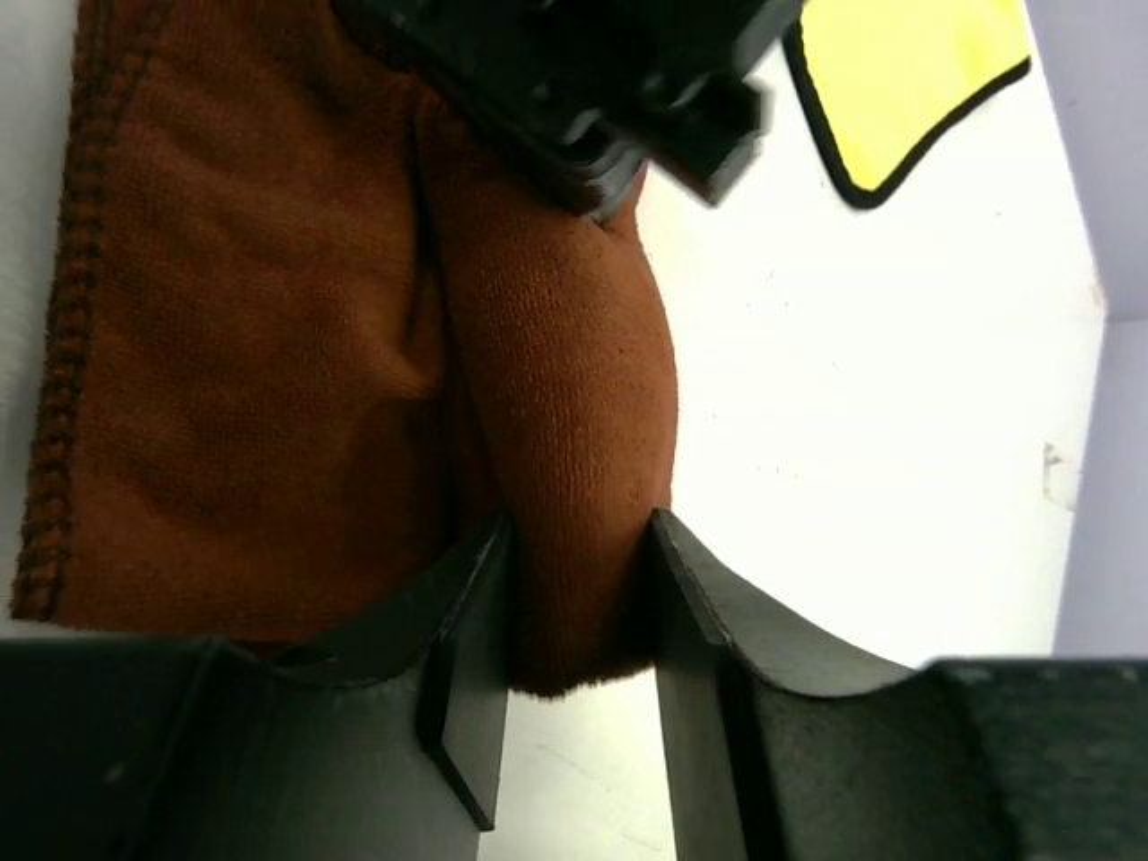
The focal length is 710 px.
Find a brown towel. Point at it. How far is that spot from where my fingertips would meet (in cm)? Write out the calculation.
Where the fingertips would meet: at (581, 526), depth ≈ 14.9 cm
Brown towel: at (271, 323), depth ≈ 14.0 cm
Ahead = object depth - fingertip depth = 14.0 - 14.9 = -0.9 cm
Right of the fingertips ≈ -6.2 cm
Down from the fingertips ≈ -4.1 cm
Straight-line distance = √(ahead² + right² + down²) = √((-0.9)² + (-6.2)² + (-4.1)²) = 7.5 cm
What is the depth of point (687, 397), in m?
0.246
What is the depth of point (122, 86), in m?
0.124
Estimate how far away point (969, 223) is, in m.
0.439
